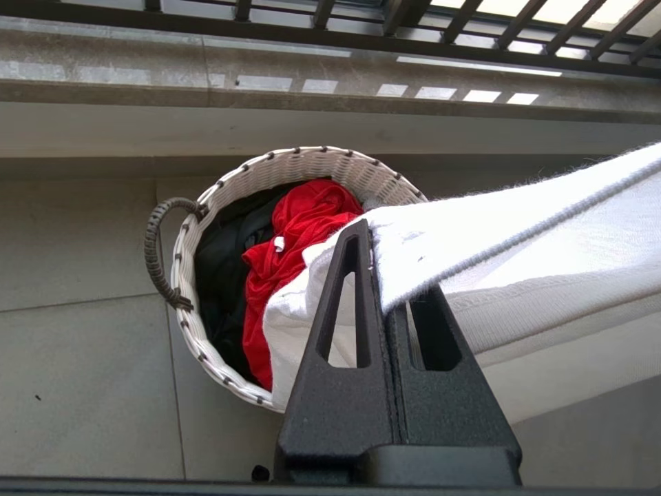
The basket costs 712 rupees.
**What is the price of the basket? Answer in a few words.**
712 rupees

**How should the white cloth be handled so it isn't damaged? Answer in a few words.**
Grip it gently, without tearing

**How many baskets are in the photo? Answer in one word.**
One

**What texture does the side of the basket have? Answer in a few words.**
A woven texture

**Checking: how far is the red garment at <293, 234> from my camera right now? Tell me briefly.**
Estimated at 0.651 m.

